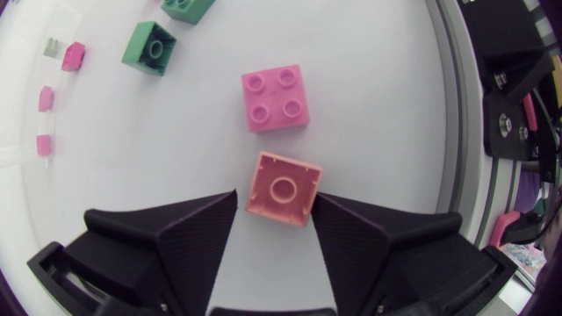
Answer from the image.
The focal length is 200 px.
The pink brick @ (274, 87): how wide?
[A] 3.0 centimeters
[B] 5.5 centimeters
[A] 3.0 centimeters
What distance is the small green brick @ (151, 45) from the camera at?
[A] 5.0 centimeters
[B] 10.5 centimeters
[B] 10.5 centimeters
